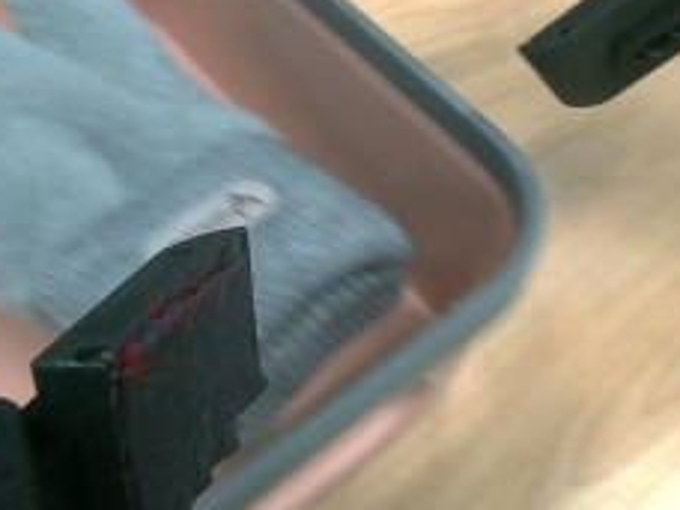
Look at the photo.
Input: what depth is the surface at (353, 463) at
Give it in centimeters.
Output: ~21.1 cm
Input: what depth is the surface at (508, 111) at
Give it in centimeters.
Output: ~30.7 cm
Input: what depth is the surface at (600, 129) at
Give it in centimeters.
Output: ~30.2 cm
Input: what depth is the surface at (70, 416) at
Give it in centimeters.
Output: ~6.6 cm
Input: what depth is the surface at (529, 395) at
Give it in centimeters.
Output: ~22.4 cm
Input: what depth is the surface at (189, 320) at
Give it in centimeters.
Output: ~7.6 cm
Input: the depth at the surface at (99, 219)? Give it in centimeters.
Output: ~19.9 cm
